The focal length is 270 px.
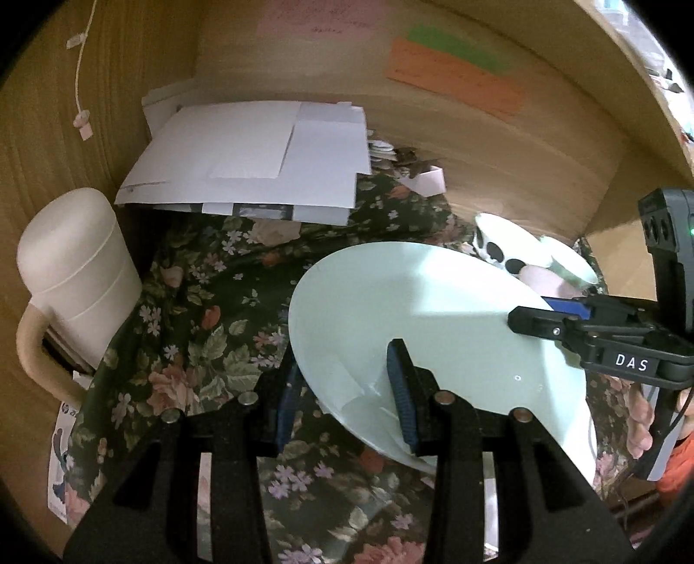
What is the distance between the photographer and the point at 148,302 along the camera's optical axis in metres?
0.155

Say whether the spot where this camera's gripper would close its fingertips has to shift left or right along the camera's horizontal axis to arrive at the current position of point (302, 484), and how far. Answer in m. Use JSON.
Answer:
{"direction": "left", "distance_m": 0.029}

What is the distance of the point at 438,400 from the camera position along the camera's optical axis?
0.241 feet

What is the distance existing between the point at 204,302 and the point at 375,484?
215mm

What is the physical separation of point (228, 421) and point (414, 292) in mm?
132

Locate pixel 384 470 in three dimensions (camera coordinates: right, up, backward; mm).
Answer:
(26, -134, -150)

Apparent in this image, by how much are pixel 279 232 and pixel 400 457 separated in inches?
8.69

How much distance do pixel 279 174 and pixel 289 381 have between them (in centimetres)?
14.5

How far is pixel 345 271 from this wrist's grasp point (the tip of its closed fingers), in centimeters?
4.6

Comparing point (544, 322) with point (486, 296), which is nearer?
point (544, 322)

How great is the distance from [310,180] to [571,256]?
531mm

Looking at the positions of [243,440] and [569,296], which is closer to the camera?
[243,440]

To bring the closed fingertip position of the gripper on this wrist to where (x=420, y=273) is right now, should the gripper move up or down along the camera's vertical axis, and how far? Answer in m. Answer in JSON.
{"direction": "up", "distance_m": 0.039}

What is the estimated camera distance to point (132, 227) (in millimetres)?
184

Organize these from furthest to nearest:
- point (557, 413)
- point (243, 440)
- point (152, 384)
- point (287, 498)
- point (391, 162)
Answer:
point (391, 162) > point (152, 384) > point (287, 498) > point (557, 413) > point (243, 440)

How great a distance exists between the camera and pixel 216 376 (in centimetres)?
17.9

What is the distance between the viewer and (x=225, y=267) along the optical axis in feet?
0.852

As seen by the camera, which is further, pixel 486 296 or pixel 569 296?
pixel 569 296

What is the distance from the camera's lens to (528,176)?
36.0 centimetres

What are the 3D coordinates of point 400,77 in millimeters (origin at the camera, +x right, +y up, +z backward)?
(70, 265, -269)

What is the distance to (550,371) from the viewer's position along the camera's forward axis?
12.5cm

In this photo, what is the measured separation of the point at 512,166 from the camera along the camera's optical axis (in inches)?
13.85

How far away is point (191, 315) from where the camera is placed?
0.213 meters

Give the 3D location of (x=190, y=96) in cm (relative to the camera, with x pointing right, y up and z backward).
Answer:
(-20.4, 23.8, -24.1)

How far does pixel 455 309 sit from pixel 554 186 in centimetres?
42.3

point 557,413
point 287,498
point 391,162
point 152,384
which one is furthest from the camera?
point 391,162

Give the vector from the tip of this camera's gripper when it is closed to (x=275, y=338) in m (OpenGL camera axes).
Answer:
(-0.060, -0.015, -0.086)
